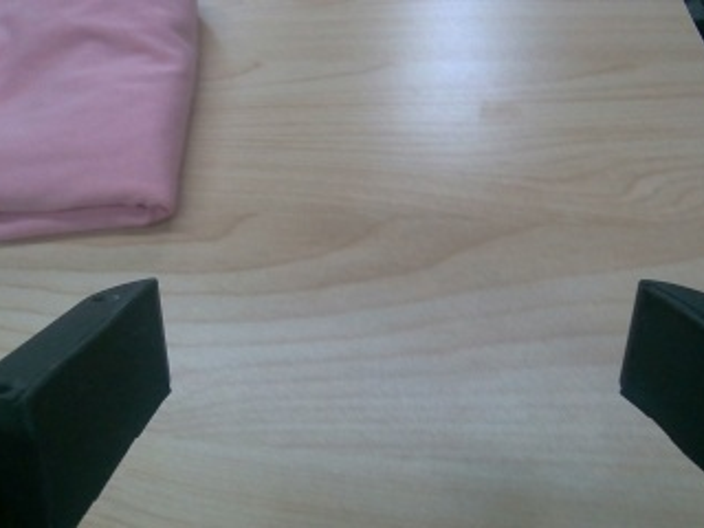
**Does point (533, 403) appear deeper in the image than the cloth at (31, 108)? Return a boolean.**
false

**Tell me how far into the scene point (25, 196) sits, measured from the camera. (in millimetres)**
179 millimetres

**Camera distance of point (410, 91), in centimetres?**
21.9 centimetres

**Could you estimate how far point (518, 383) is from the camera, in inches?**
5.7 inches

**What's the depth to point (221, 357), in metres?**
0.156 metres

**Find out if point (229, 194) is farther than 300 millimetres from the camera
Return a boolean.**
false

